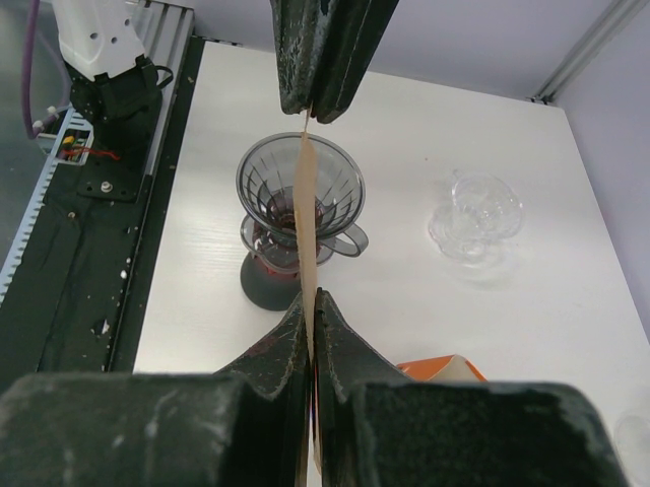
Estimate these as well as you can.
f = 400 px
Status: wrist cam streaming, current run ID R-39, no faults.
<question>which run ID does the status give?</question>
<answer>Run ID R-39</answer>
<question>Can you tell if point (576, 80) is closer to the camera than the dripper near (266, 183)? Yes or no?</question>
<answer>No</answer>
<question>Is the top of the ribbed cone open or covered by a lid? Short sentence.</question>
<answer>The cone's top is open, with no lid on it.</answer>
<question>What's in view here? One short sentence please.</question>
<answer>Dark gripper fingers, a thin tan sheet, a ribbed see-through cone with a handle, a clear cup-like item, something orange, a white table and part of a robot arm.</answer>
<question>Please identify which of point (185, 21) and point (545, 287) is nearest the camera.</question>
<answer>Point (545, 287)</answer>
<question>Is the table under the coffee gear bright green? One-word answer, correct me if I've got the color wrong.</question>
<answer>White</answer>
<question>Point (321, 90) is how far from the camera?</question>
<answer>Roughly 9.3 cm</answer>
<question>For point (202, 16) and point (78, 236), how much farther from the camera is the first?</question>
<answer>Roughly 23.6 cm</answer>
